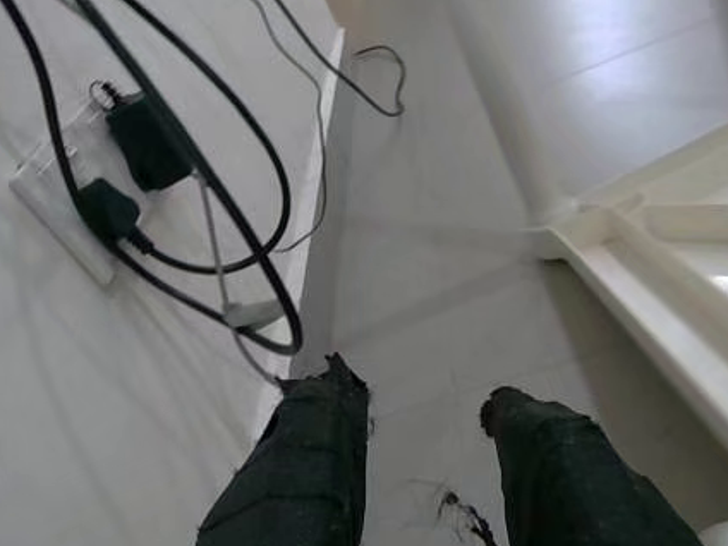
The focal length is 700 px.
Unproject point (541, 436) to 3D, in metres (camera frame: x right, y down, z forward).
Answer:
(0.021, 0.019, 0.081)

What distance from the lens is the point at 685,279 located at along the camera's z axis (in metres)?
0.545

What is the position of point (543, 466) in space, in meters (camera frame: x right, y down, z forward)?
(0.020, 0.022, 0.078)

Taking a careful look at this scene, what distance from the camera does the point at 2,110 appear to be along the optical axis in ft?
1.334

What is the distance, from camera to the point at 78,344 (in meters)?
0.405

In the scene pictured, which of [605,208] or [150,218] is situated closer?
[150,218]

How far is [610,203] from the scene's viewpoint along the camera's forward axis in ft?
2.159

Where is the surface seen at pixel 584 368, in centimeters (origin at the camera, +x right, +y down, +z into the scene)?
(17.0, 7.5, 53.7)

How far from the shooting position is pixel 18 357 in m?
0.357

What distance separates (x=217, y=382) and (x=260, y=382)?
7.0 centimetres

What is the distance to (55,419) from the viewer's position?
365 millimetres

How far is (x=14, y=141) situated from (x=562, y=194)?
0.460m

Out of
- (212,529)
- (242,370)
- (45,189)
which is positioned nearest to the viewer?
(212,529)

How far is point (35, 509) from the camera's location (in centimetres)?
32.8

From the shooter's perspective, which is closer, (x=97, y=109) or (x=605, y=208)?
(x=97, y=109)

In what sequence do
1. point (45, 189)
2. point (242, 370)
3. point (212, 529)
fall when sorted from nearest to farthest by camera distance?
1. point (212, 529)
2. point (45, 189)
3. point (242, 370)

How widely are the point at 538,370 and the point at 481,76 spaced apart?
0.844 feet

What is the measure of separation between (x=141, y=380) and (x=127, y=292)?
0.059 m

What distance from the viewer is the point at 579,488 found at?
7.1 centimetres

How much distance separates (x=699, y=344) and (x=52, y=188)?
17.36 inches

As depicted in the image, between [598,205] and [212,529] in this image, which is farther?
[598,205]

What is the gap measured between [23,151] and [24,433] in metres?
0.166

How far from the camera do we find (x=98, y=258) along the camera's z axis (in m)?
0.447
